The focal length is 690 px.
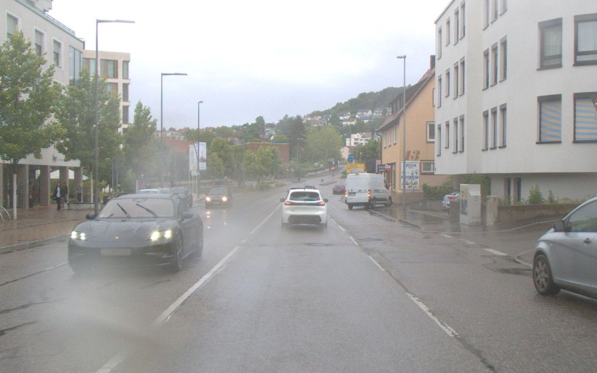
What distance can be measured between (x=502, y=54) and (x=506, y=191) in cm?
603

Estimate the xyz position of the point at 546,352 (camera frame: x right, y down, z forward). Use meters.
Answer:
(2.39, 1.53, 6.59)

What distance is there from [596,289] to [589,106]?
19.1m

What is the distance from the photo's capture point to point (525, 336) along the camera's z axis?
7.42m

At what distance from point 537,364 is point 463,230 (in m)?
19.0

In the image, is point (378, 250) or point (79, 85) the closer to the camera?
point (378, 250)

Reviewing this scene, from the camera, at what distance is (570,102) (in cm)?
2620

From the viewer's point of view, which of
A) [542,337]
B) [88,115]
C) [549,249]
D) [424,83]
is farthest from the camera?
[424,83]

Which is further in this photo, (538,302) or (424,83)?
(424,83)

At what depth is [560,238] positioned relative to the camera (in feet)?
32.8

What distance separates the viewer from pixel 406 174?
57.3 metres

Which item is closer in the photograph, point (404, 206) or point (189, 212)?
point (189, 212)

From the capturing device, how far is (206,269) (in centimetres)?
1299

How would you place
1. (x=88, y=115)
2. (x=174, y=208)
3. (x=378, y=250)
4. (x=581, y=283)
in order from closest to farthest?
(x=581, y=283) → (x=174, y=208) → (x=378, y=250) → (x=88, y=115)

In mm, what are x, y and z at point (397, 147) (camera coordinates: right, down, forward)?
(8470, -3184, 58743)

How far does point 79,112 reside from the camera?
47318mm

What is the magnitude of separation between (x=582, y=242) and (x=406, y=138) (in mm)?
48409

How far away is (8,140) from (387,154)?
129ft

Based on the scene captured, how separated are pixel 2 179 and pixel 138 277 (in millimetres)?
34532

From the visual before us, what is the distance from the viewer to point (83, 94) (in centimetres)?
4677

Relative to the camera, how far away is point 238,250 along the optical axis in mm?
16862

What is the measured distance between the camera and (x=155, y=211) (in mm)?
12748

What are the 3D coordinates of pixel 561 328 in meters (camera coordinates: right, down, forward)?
(2.98, 1.53, 7.74)
